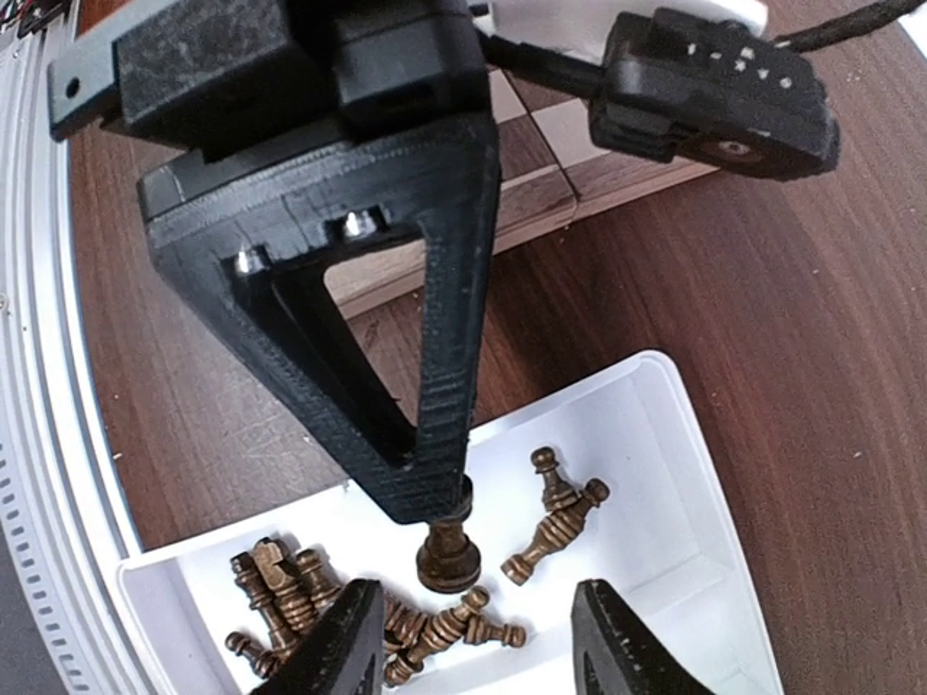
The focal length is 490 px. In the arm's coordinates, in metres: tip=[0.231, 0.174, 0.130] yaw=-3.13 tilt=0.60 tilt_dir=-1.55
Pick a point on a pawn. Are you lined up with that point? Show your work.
Pawn: pixel (561, 527)
Going straight down, the gripper lands at: (479, 514)
Gap right in the image: about 0.034 m
Gap up in the image: about -0.004 m
Image right, in the arm's axes = (cos(yaw), sin(yaw)) = (cos(-3.13), sin(-3.13)) = (-1.000, -0.012)
Image up, in the arm's axes = (-sin(yaw), cos(yaw)) = (0.012, -1.000)
Move = gap right * image right + gap up * image up = 0.034 * (-1.000, -0.012) + (-0.004) * (0.012, -1.000) = (-0.034, 0.004) m
Target = tip + move = (0.231, 0.174) + (-0.034, 0.004) = (0.197, 0.178) m
Length of the move = sqrt((-0.034)^2 + 0.004^2) = 0.034 m
Lined up (within 0.02 m)? 0.034 >= 0.02, so no
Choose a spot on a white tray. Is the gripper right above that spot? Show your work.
White tray: pixel (661, 539)
Going straight down, the gripper lands at: (479, 514)
Gap right in the image: about 0.085 m
Gap up in the image: about -0.017 m
Image right, in the arm's axes = (cos(yaw), sin(yaw)) = (cos(-3.13), sin(-3.13)) = (-1.000, -0.012)
Image up, in the arm's axes = (-sin(yaw), cos(yaw)) = (0.012, -1.000)
Move = gap right * image right + gap up * image up = 0.085 * (-1.000, -0.012) + (-0.017) * (0.012, -1.000) = (-0.085, 0.016) m
Target = tip + move = (0.231, 0.174) + (-0.085, 0.016) = (0.146, 0.190) m
Length of the move = sqrt((-0.085)^2 + 0.016^2) = 0.086 m
Lined up (within 0.02 m)? 0.086 >= 0.02, so no
